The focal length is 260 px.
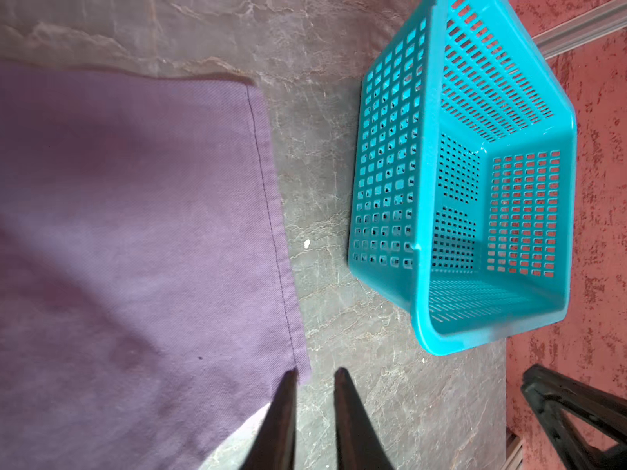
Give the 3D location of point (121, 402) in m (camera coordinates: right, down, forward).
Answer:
(-0.113, 0.092, 0.157)

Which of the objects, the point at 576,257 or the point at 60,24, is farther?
the point at 576,257

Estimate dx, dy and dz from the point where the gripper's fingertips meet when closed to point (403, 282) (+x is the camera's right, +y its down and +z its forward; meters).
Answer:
(0.058, -0.021, 0.077)

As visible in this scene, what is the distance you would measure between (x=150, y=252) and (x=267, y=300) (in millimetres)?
88

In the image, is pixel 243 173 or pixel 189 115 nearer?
pixel 189 115

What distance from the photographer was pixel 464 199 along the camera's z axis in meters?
0.378

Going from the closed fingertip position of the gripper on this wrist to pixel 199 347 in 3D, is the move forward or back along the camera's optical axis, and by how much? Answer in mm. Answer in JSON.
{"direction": "forward", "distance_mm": 86}

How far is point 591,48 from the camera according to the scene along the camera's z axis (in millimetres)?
444

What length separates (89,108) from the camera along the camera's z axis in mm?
147

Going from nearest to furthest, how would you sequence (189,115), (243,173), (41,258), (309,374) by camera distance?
(41,258), (189,115), (243,173), (309,374)

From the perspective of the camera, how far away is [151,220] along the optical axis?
0.540 feet

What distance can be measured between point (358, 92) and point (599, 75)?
1.603 feet

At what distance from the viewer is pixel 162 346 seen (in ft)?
0.553

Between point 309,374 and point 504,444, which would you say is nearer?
point 309,374

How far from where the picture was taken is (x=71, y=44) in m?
0.143

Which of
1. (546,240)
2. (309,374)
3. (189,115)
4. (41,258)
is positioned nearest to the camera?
(41,258)

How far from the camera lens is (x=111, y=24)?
0.152 metres

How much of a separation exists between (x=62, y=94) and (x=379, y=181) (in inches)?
7.97

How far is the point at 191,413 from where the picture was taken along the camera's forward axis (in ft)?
0.590

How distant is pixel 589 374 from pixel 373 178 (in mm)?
572

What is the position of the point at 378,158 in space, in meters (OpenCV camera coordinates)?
(0.054, -0.060, 0.219)

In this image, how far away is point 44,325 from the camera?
5.44 inches

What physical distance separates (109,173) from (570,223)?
1.515ft

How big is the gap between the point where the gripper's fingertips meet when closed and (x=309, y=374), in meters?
0.155

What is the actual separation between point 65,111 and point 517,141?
0.480 meters

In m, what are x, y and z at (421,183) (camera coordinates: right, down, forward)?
(0.068, -0.030, 0.163)

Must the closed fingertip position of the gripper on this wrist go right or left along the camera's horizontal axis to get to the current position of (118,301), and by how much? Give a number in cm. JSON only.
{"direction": "left", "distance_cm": 11.5}
